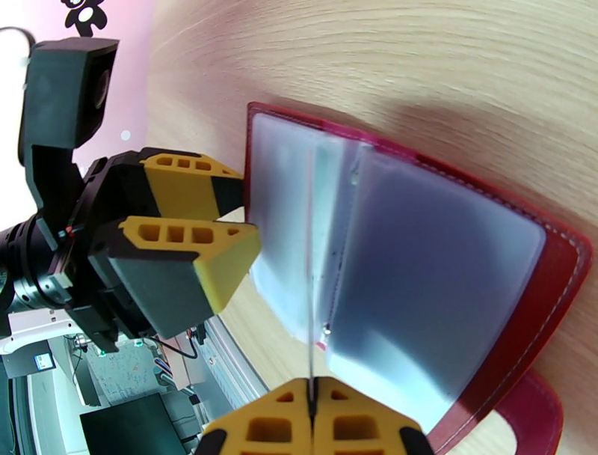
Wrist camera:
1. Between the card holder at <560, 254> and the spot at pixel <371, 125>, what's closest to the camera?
card holder at <560, 254>
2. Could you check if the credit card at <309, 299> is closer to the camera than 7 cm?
No
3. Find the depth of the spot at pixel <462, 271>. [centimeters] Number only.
7.7
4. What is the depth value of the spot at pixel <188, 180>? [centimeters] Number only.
16.5
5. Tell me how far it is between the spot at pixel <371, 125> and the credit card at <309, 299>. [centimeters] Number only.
7.8
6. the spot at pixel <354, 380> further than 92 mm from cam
Yes
